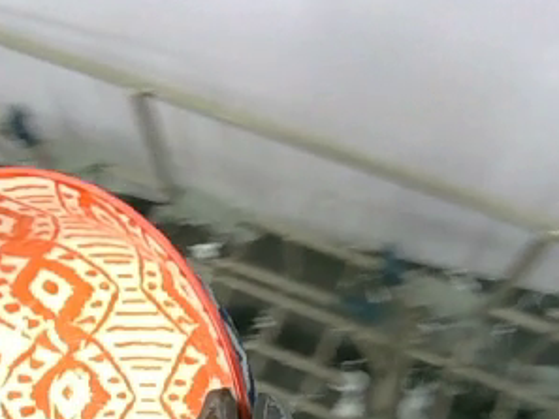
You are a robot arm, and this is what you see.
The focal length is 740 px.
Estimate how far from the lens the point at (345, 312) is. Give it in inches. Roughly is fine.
15 in
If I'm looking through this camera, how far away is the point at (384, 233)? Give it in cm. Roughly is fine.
38 cm
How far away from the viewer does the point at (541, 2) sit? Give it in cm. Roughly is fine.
22 cm
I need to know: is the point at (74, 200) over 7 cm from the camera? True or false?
true
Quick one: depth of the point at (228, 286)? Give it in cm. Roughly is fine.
39 cm
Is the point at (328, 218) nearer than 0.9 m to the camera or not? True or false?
true
